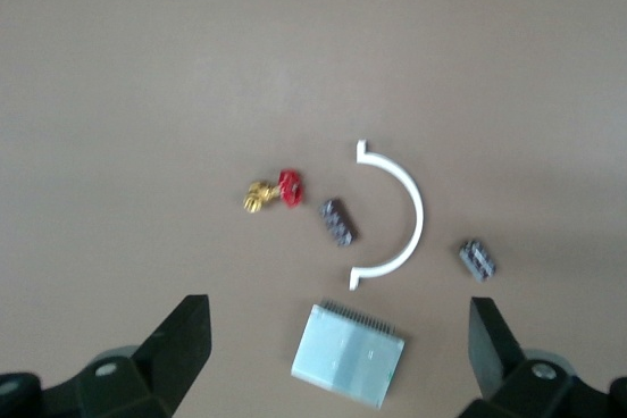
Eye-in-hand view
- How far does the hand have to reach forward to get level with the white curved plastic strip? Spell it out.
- Forty-two centimetres
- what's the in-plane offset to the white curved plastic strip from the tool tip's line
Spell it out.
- One centimetre to the right, two centimetres up
